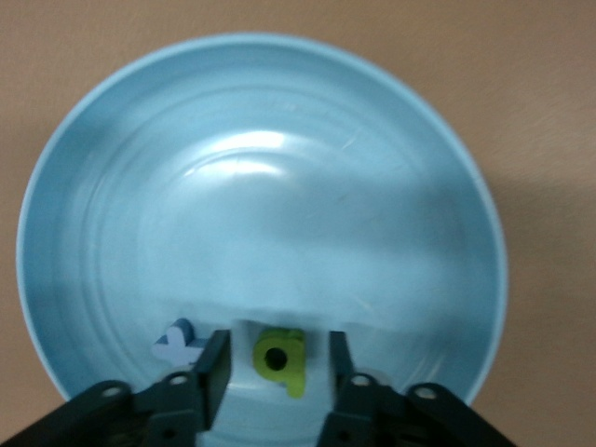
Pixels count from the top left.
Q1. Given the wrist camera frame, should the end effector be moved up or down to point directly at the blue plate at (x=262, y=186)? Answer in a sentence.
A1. The gripper should go up.

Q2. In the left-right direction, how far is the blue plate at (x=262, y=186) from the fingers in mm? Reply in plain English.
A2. 7 millimeters to the left to line up with the blue plate at (x=262, y=186).

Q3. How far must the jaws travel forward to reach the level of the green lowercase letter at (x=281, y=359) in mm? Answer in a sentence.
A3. It's 6 millimeters.

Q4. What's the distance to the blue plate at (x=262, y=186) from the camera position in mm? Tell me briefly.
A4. 158 millimeters from the camera.

